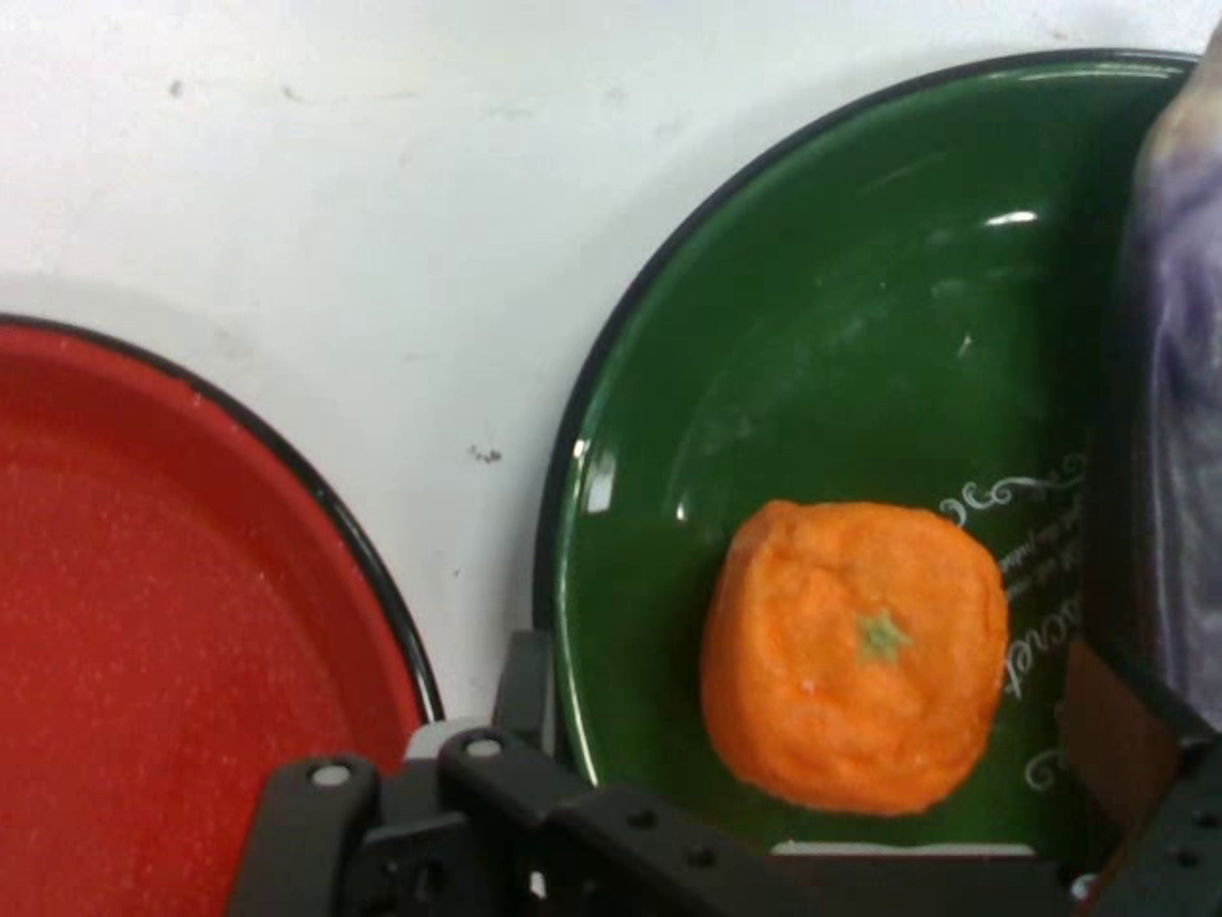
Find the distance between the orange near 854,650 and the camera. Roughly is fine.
0.20 metres
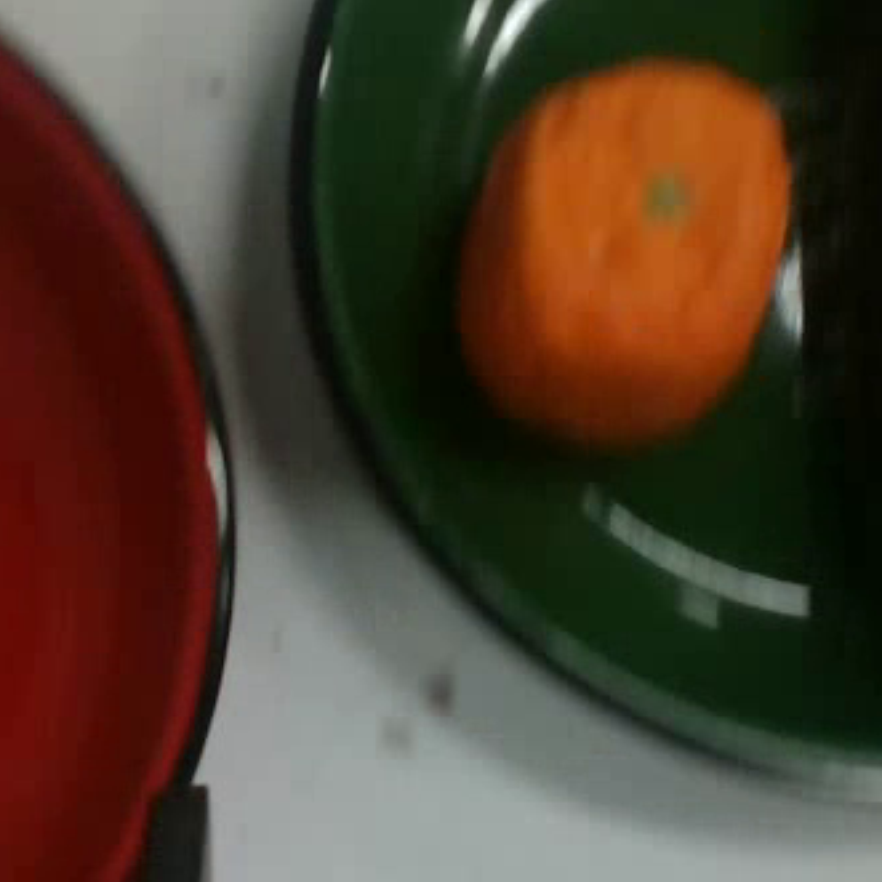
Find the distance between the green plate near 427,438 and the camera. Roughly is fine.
0.31 metres
